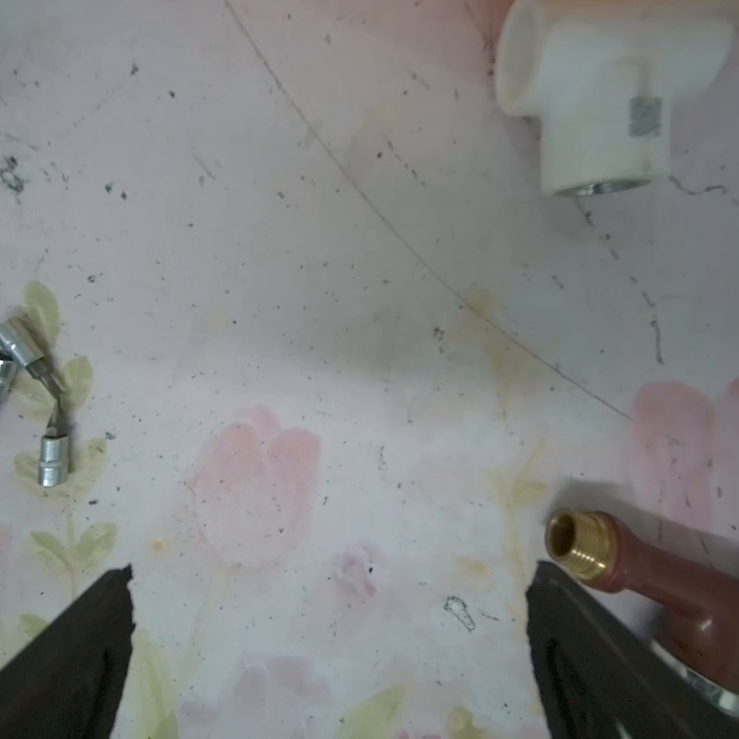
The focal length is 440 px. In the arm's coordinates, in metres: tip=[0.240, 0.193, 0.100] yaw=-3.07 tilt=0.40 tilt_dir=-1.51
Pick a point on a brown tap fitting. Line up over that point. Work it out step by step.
Brown tap fitting: pixel (728, 623)
Going straight down, the gripper lands at: (327, 455)
Error right in the picture ≈ 0.152 m
Error up in the picture ≈ -0.052 m
Picture right, in the arm's axes = (cos(yaw), sin(yaw)) = (cos(-3.07), sin(-3.07)) = (-0.997, -0.072)
Picture up, in the arm's axes = (-sin(yaw), cos(yaw)) = (0.072, -0.997)
Move = error right · picture right + error up · picture up = 0.152 · (-0.997, -0.072) + (-0.052) · (0.072, -0.997) = (-0.155, 0.041) m
Target = tip + move = (0.240, 0.193) + (-0.155, 0.041) = (0.085, 0.234) m
Distance to move = √((-0.155)² + 0.041²) = 0.160 m
Lined up already (within 0.02 m)? 0.160 ≥ 0.02, so no
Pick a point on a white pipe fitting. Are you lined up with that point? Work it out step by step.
White pipe fitting: pixel (606, 54)
Going straight down, the gripper lands at: (327, 455)
Error right in the picture ≈ 0.082 m
Error up in the picture ≈ 0.127 m
Picture right, in the arm's axes = (cos(yaw), sin(yaw)) = (cos(-3.07), sin(-3.07)) = (-0.997, -0.072)
Picture up, in the arm's axes = (-sin(yaw), cos(yaw)) = (0.072, -0.997)
Move = error right · picture right + error up · picture up = 0.082 · (-0.997, -0.072) + 0.127 · (0.072, -0.997) = (-0.073, -0.133) m
Target = tip + move = (0.240, 0.193) + (-0.073, -0.133) = (0.167, 0.060) m
Distance to move = √((-0.073)² + (-0.133)²) = 0.152 m
Lined up (within 0.02 m)? 0.152 ≥ 0.02, so no
